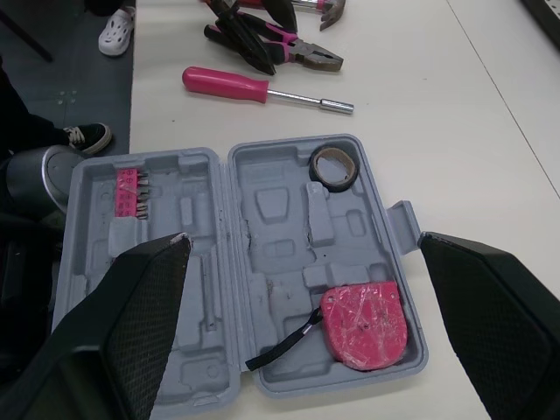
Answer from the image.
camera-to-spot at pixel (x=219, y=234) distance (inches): 10.1
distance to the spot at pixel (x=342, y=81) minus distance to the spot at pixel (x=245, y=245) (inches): 3.5
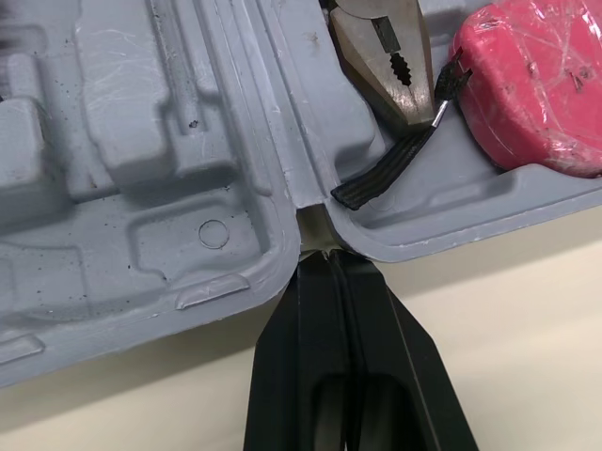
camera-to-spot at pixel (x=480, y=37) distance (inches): 3.8
